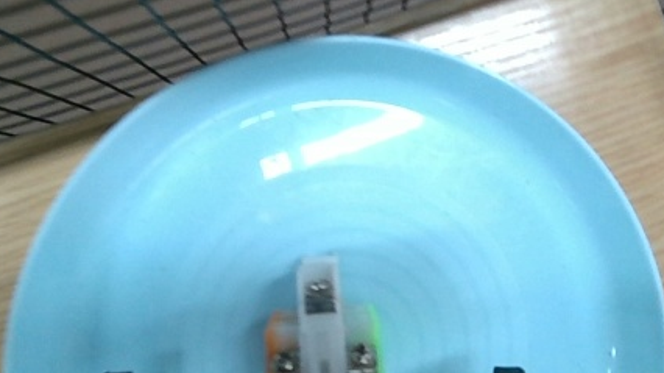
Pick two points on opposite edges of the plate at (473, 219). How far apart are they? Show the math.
Physical size: about 17.9 cm
Edge pixels: (21, 280), (660, 280)
Size in the image = 660 - 21 = 639 px
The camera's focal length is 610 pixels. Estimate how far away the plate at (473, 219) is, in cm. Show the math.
Depth = focal length * physical size / size in the image = 610 * 17.9 / 639 = 17.1 cm
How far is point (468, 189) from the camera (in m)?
0.19
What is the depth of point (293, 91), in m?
0.18
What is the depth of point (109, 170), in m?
0.17
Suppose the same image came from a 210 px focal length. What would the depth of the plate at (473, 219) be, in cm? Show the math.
Depth = focal length * physical size / size in the image = 210 * 17.9 / 639 = 5.9 cm
